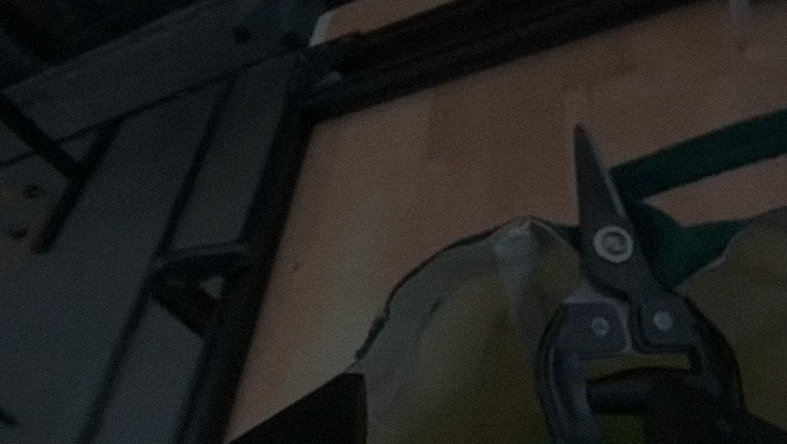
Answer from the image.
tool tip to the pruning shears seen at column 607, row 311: 46 millimeters
